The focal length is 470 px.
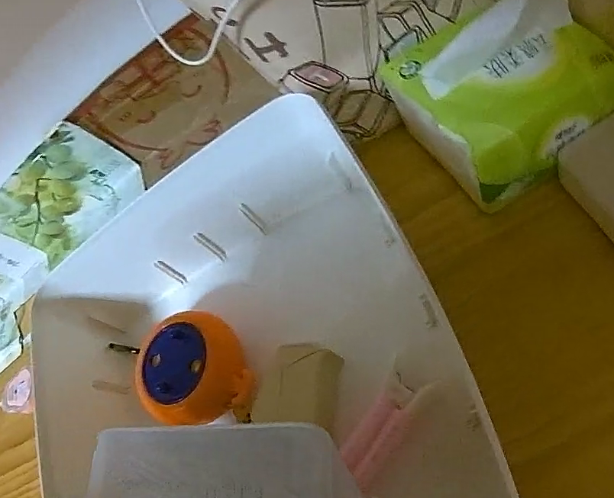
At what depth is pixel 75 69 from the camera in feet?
1.14

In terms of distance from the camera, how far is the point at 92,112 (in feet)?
1.26

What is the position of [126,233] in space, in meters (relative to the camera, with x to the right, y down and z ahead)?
(-0.117, -0.014, 0.298)

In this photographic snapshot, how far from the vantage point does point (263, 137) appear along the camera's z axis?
0.913 feet

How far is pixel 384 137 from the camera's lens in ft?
1.09

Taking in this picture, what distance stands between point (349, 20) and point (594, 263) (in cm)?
18.8

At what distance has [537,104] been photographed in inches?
8.82

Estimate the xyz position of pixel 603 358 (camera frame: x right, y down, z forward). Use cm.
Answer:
(15.7, 4.3, 20.9)

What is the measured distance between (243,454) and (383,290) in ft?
0.64

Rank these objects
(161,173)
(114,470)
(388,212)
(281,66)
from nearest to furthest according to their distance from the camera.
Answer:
(114,470) < (388,212) < (281,66) < (161,173)

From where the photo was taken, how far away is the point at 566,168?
0.24m

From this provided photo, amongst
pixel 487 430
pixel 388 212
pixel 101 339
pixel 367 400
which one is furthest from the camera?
pixel 101 339

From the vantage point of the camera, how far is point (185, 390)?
0.865ft

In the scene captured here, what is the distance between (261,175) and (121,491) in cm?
23.6

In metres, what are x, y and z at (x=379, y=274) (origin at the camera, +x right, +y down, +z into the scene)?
(0.043, 0.014, 0.282)

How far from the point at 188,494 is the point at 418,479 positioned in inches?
6.65

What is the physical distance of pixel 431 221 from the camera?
11.29 inches

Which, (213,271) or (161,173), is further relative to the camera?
(161,173)

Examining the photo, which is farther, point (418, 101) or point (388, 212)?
point (418, 101)

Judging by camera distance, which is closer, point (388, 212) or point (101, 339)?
point (388, 212)

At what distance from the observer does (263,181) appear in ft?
1.00

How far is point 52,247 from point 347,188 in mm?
340

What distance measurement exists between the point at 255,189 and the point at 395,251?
0.10 m
